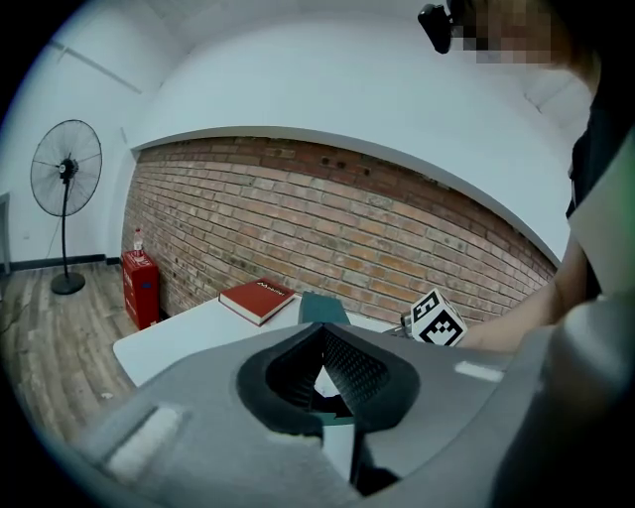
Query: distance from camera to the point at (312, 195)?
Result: 63.6 centimeters
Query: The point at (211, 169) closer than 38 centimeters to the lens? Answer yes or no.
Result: no
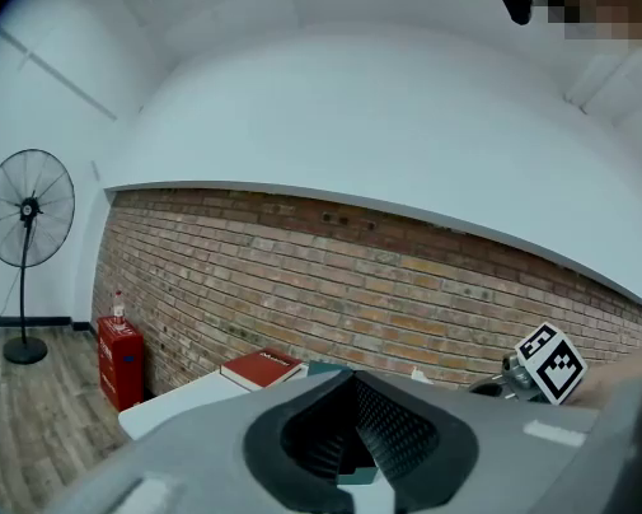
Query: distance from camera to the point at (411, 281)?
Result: 68.6 centimeters
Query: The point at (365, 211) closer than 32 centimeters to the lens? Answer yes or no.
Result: no
